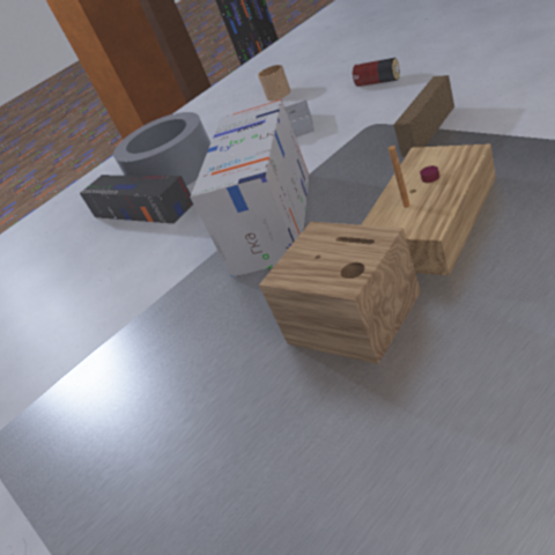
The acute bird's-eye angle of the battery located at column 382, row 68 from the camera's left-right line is 25 degrees.
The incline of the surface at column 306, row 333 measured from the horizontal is 90 degrees.
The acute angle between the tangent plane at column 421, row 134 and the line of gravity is 0 degrees.
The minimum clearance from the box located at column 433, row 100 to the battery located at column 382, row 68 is 4.0 inches.
